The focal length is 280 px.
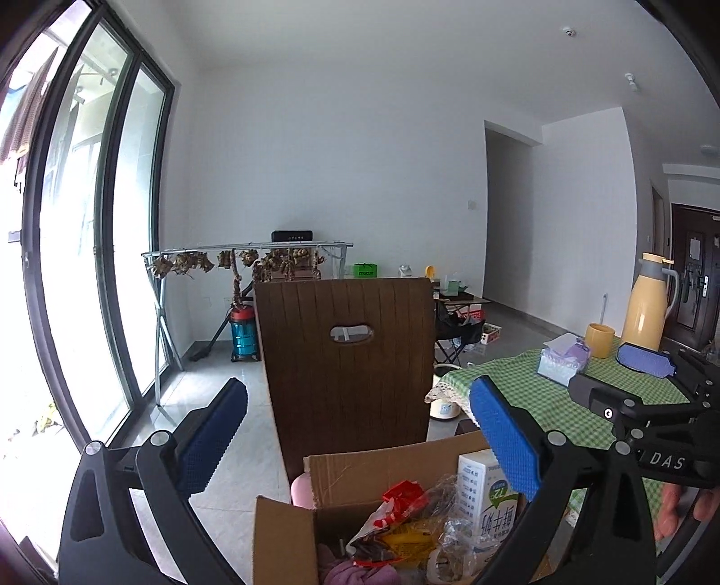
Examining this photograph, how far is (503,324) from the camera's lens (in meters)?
3.104

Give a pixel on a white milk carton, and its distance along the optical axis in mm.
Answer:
(484, 495), 269 mm

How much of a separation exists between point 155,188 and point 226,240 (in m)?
0.760

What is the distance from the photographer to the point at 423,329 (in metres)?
0.608

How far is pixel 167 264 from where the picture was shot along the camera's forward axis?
4.175 feet

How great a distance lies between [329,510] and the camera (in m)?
0.308

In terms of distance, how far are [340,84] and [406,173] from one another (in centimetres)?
106.4

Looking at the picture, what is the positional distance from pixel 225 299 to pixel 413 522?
7.897ft

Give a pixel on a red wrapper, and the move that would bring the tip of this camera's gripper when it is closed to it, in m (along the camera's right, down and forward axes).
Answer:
(401, 495), offset (0.059, 0.220, 0.167)

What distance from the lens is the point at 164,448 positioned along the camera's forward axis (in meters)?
0.061

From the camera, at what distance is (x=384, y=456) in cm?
34.0

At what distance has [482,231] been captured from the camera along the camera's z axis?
2662mm

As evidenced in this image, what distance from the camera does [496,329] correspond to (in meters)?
2.727

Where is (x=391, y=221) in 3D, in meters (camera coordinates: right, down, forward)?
(0.314, -0.715, 2.388)

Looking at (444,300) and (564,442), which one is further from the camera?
(444,300)

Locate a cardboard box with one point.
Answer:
(284,540)

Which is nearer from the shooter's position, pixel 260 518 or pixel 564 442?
pixel 564 442

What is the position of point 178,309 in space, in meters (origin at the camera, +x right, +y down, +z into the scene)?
(-1.526, 0.067, 2.036)

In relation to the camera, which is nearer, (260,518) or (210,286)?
(260,518)

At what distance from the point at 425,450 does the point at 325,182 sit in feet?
7.245
